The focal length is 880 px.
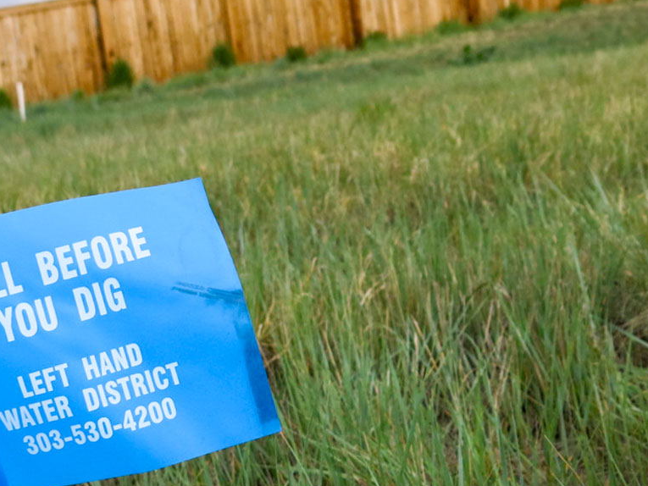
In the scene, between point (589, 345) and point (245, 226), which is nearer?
point (589, 345)

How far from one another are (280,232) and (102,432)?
1.68 m

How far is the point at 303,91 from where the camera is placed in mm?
10872

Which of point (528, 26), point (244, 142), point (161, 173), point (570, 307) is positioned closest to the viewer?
point (570, 307)

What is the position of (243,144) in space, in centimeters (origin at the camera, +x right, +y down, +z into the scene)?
(-44, -54, 481)

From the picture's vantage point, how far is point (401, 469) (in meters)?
1.13

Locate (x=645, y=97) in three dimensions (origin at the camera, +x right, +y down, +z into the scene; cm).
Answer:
(158, -72, 441)

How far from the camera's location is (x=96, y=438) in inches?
41.4

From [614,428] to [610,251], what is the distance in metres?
0.80

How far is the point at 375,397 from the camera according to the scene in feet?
4.93

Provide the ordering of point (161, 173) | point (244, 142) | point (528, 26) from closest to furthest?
1. point (161, 173)
2. point (244, 142)
3. point (528, 26)

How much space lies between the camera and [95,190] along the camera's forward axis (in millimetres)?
3850

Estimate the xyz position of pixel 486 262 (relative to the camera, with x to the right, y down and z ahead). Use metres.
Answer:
(0.39, 0.05, 2.11)

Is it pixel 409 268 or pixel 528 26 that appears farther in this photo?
pixel 528 26

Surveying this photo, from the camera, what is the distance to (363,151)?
386cm

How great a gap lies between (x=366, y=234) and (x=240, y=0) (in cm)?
1638

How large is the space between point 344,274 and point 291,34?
16.8 metres

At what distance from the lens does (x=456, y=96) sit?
605 centimetres

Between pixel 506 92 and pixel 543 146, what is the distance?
2.39m

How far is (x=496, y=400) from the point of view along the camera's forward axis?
156 cm

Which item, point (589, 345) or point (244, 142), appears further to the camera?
point (244, 142)

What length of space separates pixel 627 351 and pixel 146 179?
2553 millimetres

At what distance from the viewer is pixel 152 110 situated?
11.6 metres
